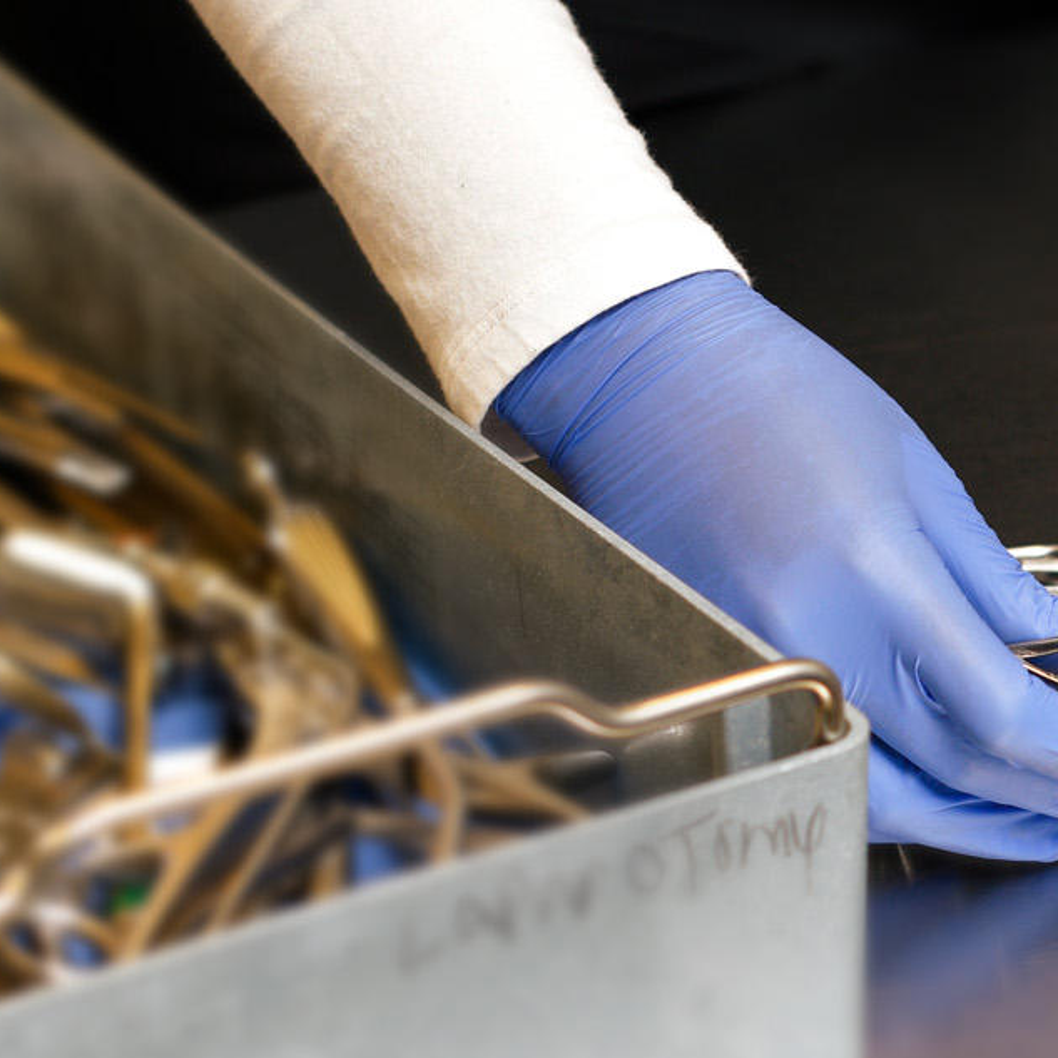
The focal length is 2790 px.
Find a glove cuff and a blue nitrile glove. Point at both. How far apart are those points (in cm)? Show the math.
Glove cuff: at (617, 356), depth ~ 73.6 cm
Blue nitrile glove: at (834, 554), depth ~ 66.9 cm
Gap in the image plane ~ 7.8 cm
Depth gap = 73.6 - 66.9 = 6.7 cm
Straight-line distance = sqrt(gap in the image plane**2 + depth gap**2) = sqrt(7.8**2 + 6.7**2) = 10.3 cm
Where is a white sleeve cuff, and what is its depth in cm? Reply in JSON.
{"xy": [564, 303], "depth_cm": 73.3}
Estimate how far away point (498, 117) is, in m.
0.726
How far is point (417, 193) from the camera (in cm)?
74.0
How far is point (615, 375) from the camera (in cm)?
73.6
